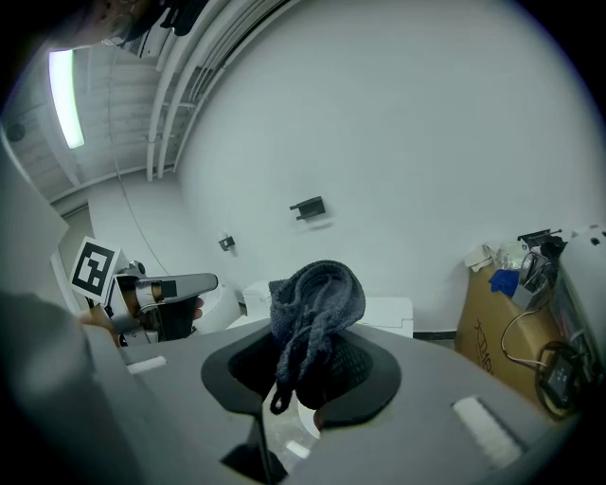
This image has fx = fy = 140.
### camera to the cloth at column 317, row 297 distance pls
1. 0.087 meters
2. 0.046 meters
1.

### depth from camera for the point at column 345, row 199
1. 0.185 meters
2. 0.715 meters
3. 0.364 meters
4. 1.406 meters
2.

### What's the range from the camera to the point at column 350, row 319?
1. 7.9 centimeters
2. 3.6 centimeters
1.

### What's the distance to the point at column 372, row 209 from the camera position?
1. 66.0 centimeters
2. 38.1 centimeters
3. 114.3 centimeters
1.

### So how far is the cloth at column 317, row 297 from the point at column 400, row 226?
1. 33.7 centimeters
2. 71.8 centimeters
2.

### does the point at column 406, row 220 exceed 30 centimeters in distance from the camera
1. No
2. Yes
2.

